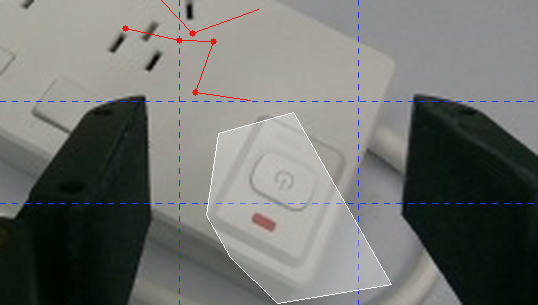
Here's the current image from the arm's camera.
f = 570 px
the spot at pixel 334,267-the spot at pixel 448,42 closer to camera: The spot at pixel 334,267.
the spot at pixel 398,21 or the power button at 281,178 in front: The power button at 281,178.
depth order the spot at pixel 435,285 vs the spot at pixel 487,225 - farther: The spot at pixel 435,285.
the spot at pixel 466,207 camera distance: 9.3 centimetres.
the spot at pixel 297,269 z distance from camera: 15.4 centimetres.
